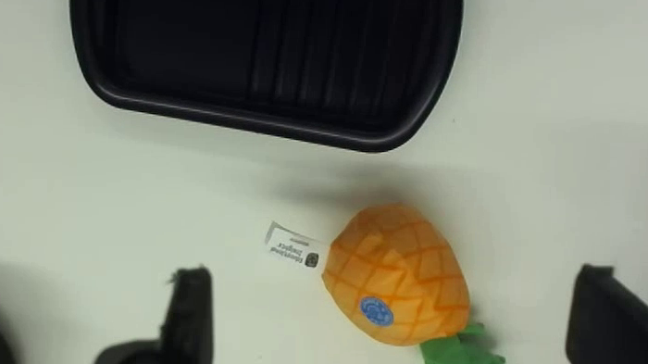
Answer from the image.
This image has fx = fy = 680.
more distant: the round orange pineapple toy @ (392, 275) or the white tag = The white tag
the round orange pineapple toy @ (392, 275) aperture needed = 7.7 cm
